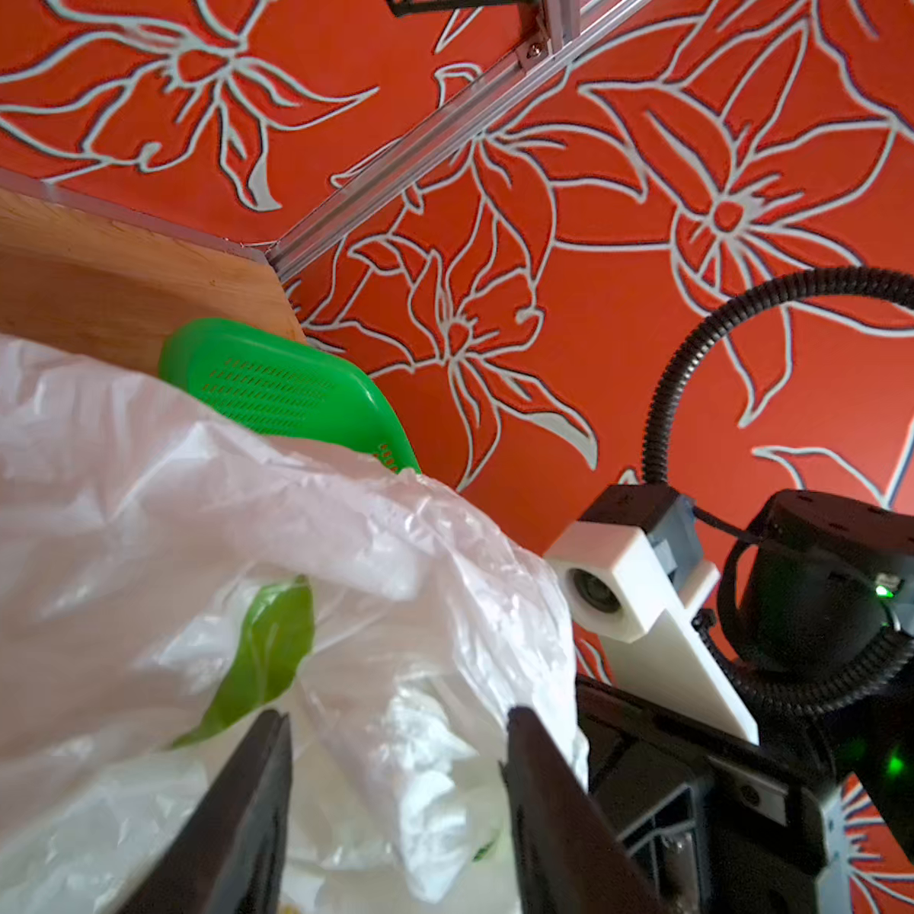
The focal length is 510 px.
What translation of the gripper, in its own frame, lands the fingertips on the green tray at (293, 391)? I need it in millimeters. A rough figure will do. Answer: 85 to the left / 62 down / 318 forward
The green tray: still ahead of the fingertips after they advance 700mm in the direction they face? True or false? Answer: False.
